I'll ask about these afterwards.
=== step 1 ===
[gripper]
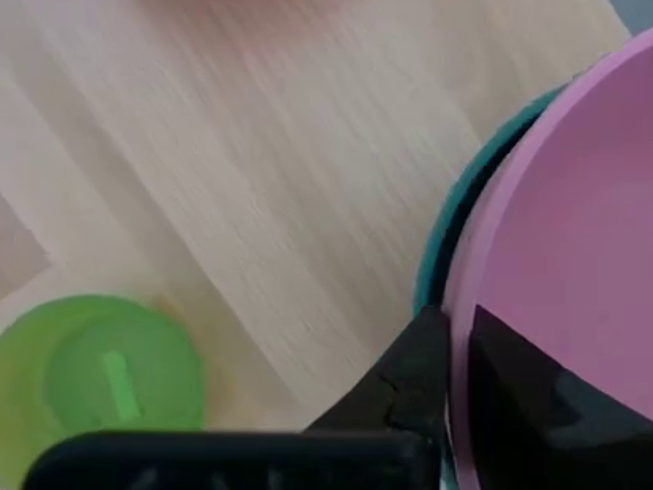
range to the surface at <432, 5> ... 18.8 cm
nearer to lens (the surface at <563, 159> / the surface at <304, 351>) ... The surface at <563, 159>
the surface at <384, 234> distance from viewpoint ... 18.8 cm
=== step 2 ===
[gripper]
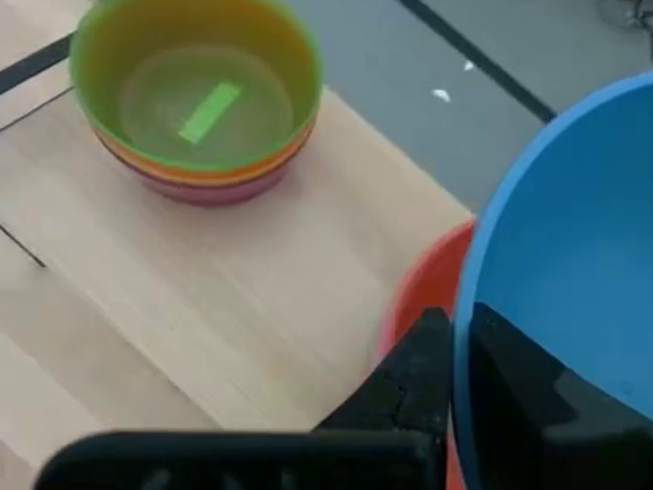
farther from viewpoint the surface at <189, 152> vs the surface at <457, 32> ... The surface at <457, 32>
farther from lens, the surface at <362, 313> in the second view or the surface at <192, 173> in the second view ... The surface at <362, 313> in the second view
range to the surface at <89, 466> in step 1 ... 3.8 cm
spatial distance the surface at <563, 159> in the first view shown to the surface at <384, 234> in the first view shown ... 8.2 cm
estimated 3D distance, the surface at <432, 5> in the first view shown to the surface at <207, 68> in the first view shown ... 8.6 cm
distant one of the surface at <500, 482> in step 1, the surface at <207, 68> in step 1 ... The surface at <207, 68> in step 1
